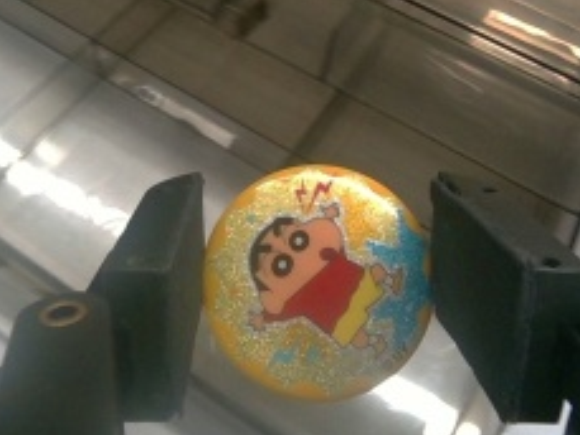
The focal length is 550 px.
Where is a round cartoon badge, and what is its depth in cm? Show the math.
Position in the image: (317, 297)
Edge pixels: (317, 165), (317, 398)
Apparent size = 398 - 165 = 233 px
Physical size ≈ 3.6 cm
Depth = focal length * physical size / apparent size = 550 * 3.6 / 233 = 8.5 cm
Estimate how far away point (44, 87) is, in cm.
18.3
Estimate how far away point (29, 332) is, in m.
0.063
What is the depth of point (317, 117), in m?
0.181
